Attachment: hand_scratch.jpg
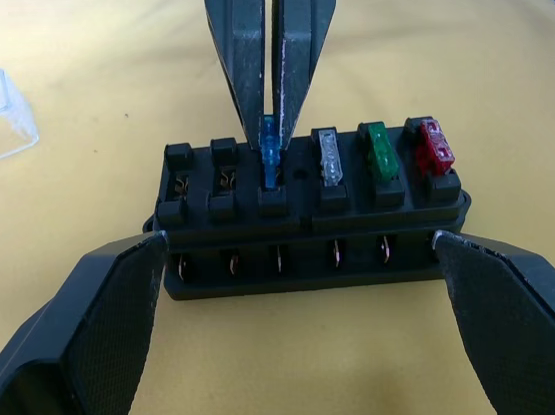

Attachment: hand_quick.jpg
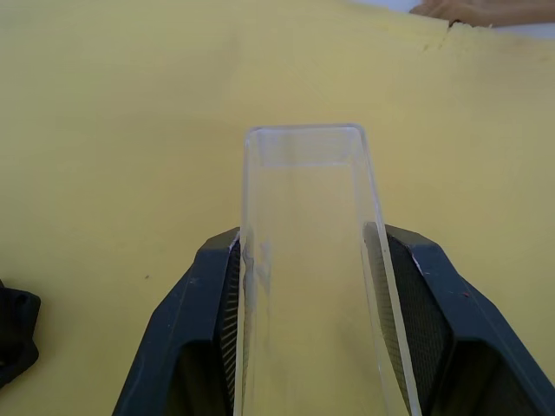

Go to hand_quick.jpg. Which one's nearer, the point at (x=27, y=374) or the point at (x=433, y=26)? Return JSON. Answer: {"estimate": "point at (x=27, y=374)"}
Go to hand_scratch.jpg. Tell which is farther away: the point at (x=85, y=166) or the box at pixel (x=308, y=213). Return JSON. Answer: {"estimate": "point at (x=85, y=166)"}
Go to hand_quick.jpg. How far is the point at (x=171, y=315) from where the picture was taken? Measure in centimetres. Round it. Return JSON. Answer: {"estimate_cm": 6}
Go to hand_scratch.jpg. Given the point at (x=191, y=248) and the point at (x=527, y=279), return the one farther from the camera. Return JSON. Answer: {"estimate": "point at (x=191, y=248)"}
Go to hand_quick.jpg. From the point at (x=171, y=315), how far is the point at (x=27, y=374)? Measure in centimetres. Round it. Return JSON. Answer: {"estimate_cm": 11}
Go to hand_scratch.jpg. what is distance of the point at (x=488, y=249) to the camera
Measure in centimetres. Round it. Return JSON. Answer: {"estimate_cm": 8}
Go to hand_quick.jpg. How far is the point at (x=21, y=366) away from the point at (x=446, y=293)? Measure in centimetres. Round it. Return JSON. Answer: {"estimate_cm": 15}
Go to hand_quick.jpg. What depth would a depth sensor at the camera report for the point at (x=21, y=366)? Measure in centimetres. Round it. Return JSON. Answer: {"estimate_cm": 13}
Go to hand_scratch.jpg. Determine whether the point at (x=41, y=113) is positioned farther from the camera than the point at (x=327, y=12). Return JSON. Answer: {"estimate": true}
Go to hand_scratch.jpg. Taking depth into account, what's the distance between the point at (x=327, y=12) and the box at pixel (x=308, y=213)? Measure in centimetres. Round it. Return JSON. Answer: {"estimate_cm": 5}
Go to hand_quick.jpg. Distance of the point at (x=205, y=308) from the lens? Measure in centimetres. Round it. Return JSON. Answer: {"estimate_cm": 6}
